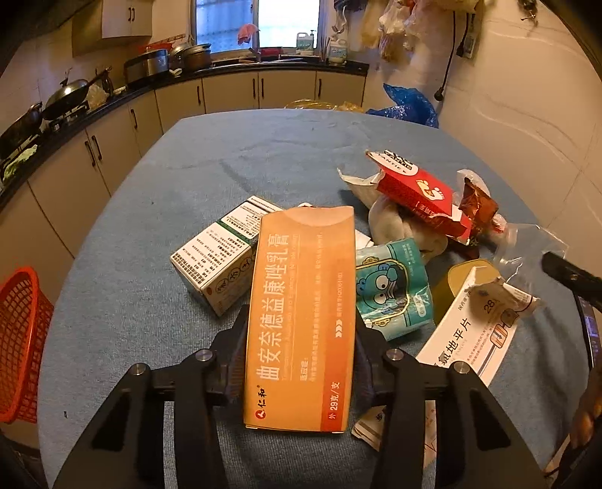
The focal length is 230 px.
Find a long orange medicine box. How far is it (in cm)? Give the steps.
Pixel: (301, 320)
Edge pixels: (248, 314), (355, 321)
Span in pixels = √((355 - 248)² + (321 - 314)²) = 107 px
Real span ≈ 4.5 cm
Depth = focal length × real span / span in pixels = 230 × 4.5 / 107 = 9.7 cm
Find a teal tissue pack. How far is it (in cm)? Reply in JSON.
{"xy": [391, 286], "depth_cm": 12.1}
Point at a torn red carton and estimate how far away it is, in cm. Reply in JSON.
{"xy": [418, 196], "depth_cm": 13.0}
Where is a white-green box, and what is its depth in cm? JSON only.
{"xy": [218, 256], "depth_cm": 12.3}
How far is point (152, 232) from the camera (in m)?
0.181
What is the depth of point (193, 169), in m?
0.258
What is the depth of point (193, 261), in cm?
12.0
